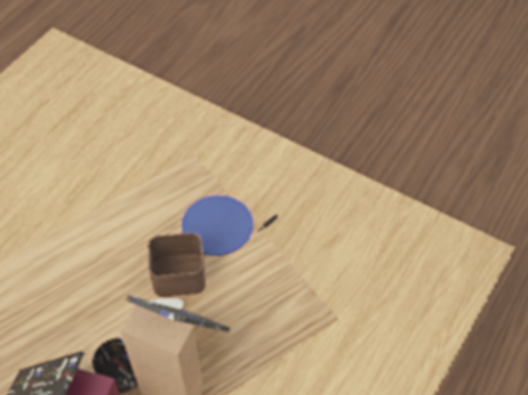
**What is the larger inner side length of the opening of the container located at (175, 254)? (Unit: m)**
0.067 meters

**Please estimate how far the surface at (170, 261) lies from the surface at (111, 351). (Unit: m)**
0.155 meters

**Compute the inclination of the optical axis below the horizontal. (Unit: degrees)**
54 deg

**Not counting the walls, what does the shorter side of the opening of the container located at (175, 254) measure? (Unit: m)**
0.060 meters

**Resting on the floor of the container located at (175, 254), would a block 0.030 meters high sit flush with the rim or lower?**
yes

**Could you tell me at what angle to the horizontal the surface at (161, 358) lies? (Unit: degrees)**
90 deg

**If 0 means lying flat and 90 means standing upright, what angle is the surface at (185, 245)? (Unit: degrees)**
90 deg

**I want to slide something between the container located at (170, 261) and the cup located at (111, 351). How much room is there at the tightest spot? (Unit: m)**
0.088 meters

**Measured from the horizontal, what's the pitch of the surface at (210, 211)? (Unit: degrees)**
0 deg

